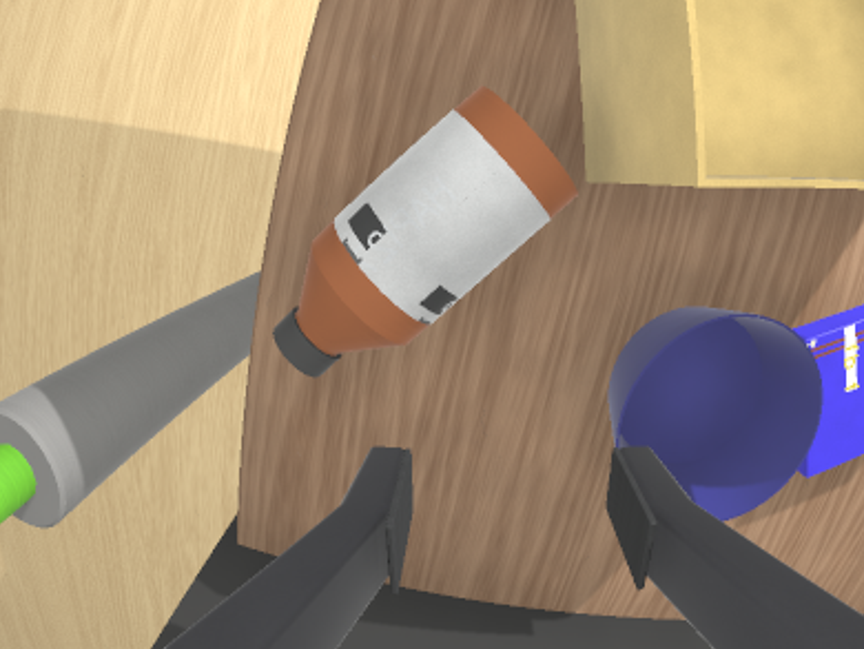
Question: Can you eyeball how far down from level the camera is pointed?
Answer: 75 deg

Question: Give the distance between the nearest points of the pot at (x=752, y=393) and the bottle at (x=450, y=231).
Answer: 2.7 inches

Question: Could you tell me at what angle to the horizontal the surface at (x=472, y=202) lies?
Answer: 6 deg

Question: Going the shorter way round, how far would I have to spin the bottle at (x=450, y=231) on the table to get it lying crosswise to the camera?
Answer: 43 deg

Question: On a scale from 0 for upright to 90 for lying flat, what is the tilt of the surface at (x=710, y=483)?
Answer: 9 deg

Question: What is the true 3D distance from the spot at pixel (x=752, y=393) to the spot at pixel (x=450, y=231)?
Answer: 7.5 inches

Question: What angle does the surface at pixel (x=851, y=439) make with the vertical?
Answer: 90 deg

